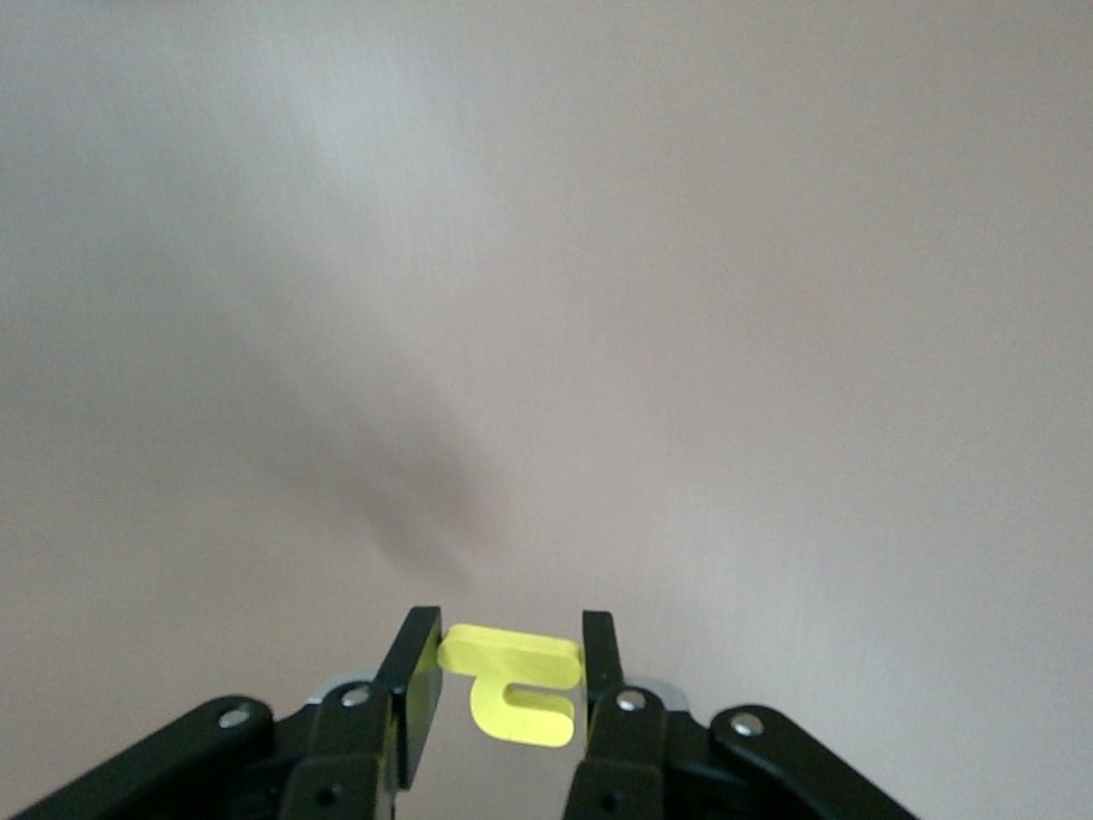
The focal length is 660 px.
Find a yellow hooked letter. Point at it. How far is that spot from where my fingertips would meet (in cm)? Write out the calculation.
Where the fingertips would meet: pixel (510, 667), depth ≈ 16.4 cm
Yellow hooked letter: pixel (506, 685), depth ≈ 14.1 cm
Forward = object depth − fingertip depth = 14.1 − 16.4 = -2.3 cm
Right of the fingertips ≈ 0.1 cm
Down from the fingertips ≈ -0.5 cm
Distance = √(forward² + right² + down²) = √((-2.3)² + 0.1² + (-0.5)²) = 2.4 cm
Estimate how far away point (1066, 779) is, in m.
0.246
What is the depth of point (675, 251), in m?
0.231
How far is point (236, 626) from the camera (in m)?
0.218
